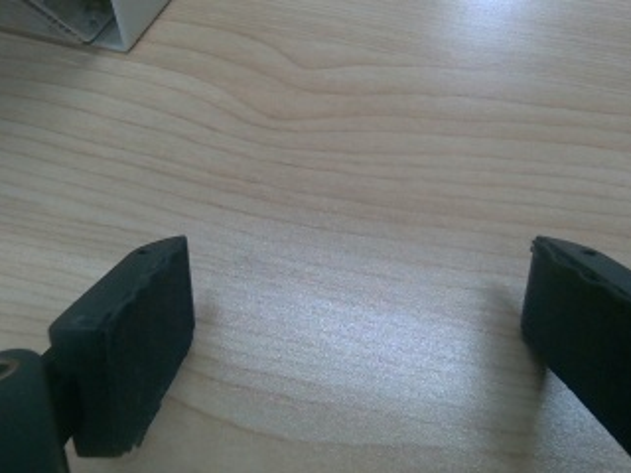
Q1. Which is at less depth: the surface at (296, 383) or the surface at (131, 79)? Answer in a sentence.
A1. For the surface at (296, 383) versus the surface at (131, 79), closer to the camera is the surface at (296, 383).

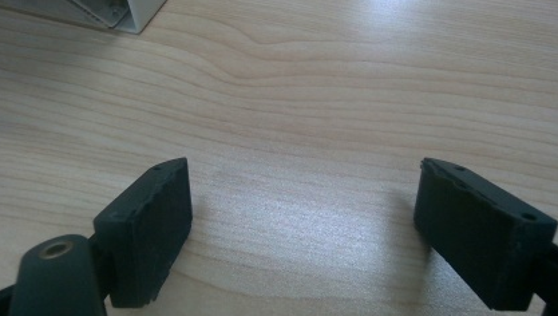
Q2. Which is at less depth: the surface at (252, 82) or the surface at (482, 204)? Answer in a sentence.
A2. For the surface at (252, 82) versus the surface at (482, 204), closer to the camera is the surface at (482, 204).

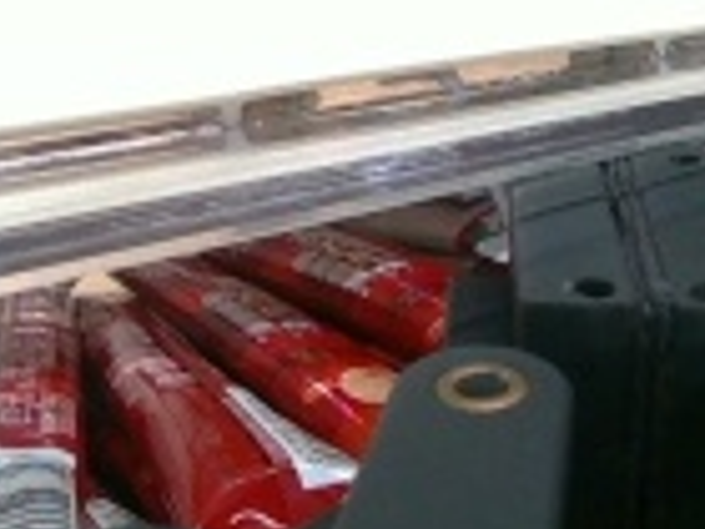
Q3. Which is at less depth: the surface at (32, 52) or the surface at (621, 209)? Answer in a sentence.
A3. For the surface at (32, 52) versus the surface at (621, 209), closer to the camera is the surface at (621, 209).

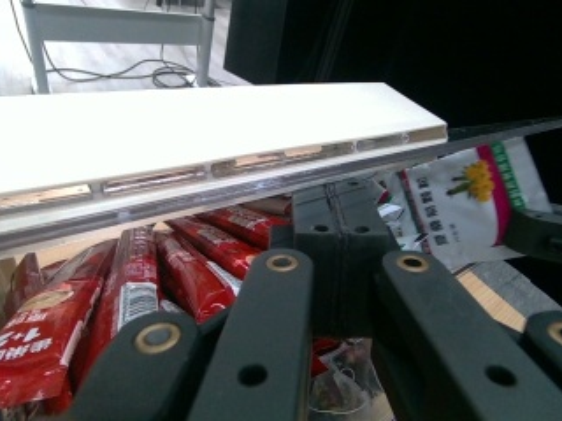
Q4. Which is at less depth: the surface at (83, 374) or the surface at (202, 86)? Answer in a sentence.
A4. For the surface at (83, 374) versus the surface at (202, 86), closer to the camera is the surface at (83, 374).

